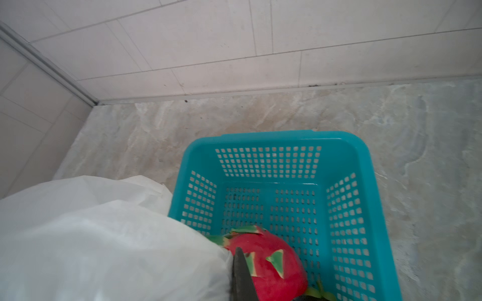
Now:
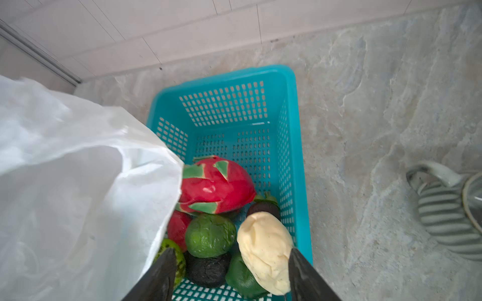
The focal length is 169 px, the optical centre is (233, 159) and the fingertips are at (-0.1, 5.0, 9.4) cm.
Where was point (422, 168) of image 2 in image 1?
out of view
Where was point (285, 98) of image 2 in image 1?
[356, 173]
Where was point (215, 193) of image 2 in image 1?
[268, 295]
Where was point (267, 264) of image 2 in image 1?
out of view
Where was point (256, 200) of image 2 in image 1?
[309, 296]
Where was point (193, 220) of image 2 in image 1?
out of view
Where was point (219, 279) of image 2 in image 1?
out of view
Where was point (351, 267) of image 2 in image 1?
out of view
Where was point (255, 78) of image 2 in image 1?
[312, 142]
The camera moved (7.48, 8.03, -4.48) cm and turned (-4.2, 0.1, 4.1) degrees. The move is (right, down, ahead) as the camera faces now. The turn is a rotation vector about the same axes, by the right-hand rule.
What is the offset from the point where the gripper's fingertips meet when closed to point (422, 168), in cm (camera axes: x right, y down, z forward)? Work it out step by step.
Same point in image 1: out of view, so can't triangulate
Estimated depth ≈ 20.8 cm
Right of the camera ≈ 23.3 cm
Down from the camera ≈ 0.9 cm
Offset = (right, down, depth) - fingertips = (23.3, 0.9, 20.8) - (-0.1, 5.0, 9.4) = (23.4, -4.1, 11.4) cm
Would closing now pinch that exact spot? no
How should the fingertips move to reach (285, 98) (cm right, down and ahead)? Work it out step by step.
Same point in image 1: (356, 173)
Lens distortion: small
Corrected for the turn = (356, 173) rotated by (4.2, -0.1, -4.1) degrees = (356, 152)
Shift in x = 356 - 285 = 71 px
Pixels from centre = 356 - 233 = 123 px
Depth = (focal length * move right - pixels from centre * move ahead) / shift = (169 * 7.48 - 123 * (-4.48)) / 71 = (1264.12 - (-551.04)) / 71 = 1815.16 / 71 = 25.6 cm
Right of the camera ≈ 7.9 cm
Down from the camera ≈ -8.7 cm
Offset = (right, down, depth) - fingertips = (7.9, -8.7, 25.6) - (-0.1, 5.0, 9.4) = (8.0, -13.7, 16.2) cm
Would closing now pinch that exact spot? no
